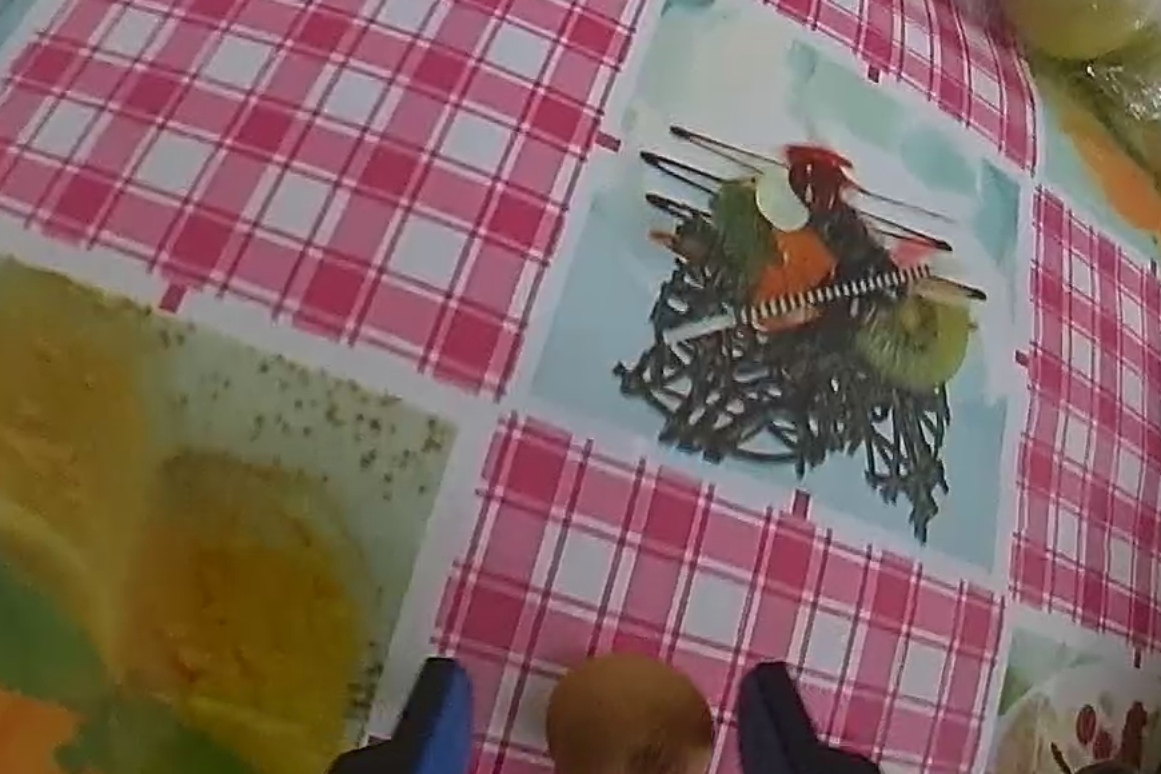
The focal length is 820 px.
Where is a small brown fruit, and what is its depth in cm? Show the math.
Pixel: (631, 733)
Endpoints: (548, 749), (709, 709)
Size in the image = √((709 - 548)² + (749 - 709)²) = 166 px
True size ≈ 2.7 cm
Depth = focal length × true size / size in the image = 820 × 2.7 / 166 = 13.3 cm
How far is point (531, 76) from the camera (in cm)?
15.9
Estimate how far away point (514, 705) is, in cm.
13.4
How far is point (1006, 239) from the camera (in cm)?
20.1
